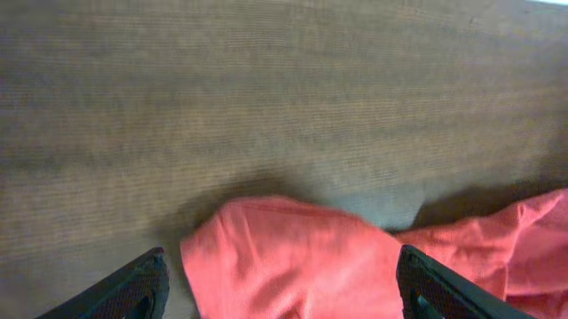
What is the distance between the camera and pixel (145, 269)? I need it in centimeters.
8.1 cm.
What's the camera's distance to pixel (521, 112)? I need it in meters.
0.259 m.
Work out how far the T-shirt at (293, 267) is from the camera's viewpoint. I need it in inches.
5.7 in.
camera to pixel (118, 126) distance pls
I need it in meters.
0.140 m.
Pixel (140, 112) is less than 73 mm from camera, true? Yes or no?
No.
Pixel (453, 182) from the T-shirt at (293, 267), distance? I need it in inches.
6.1 in.
